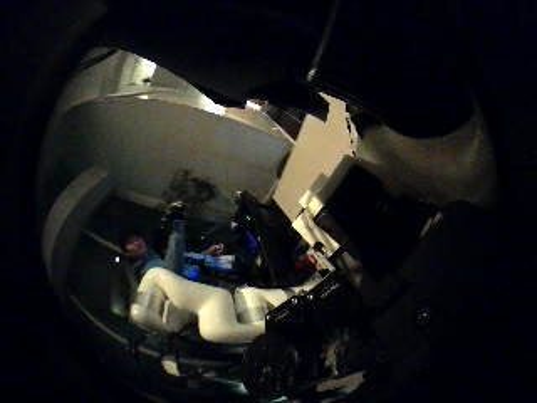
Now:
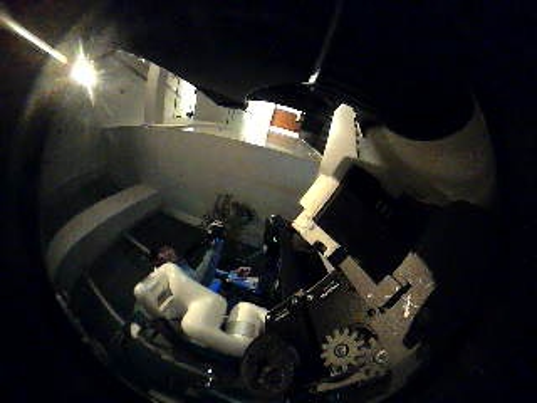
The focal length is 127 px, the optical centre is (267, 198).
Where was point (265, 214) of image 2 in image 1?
[226, 187]
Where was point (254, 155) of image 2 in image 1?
[215, 127]
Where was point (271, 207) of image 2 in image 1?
[232, 180]
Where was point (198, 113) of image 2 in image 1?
[155, 79]
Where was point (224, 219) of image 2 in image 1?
[183, 197]
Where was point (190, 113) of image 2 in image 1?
[146, 79]
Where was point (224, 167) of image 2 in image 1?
[182, 139]
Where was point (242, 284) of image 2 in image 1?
[219, 266]
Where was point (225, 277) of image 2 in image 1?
[203, 263]
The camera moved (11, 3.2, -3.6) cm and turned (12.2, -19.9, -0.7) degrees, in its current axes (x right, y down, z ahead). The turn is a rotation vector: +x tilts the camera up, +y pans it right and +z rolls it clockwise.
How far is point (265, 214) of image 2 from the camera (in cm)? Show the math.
In image 1: (226, 187)
Lens distortion: small
With the camera's turn undone = (226, 187) rotated by (-12.2, 19.9, 0.7) degrees = (272, 214)
Shift in x = 272 − 265 = 7 px, too small to triangulate
Depth by eye ≈ 220.9 cm
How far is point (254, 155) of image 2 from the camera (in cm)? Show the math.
In image 1: (215, 127)
Lens distortion: too large to triangulate
Depth by eye ≈ 176.9 cm
